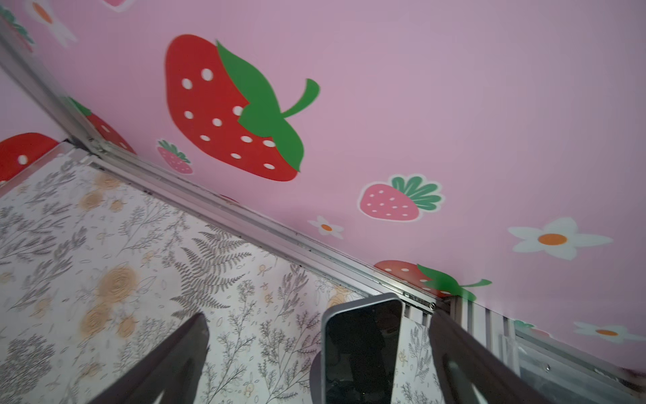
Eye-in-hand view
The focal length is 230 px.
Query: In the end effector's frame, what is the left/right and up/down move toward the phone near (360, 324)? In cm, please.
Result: right: 3.2 cm; down: 7.9 cm
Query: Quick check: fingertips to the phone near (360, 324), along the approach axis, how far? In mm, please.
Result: 59 mm
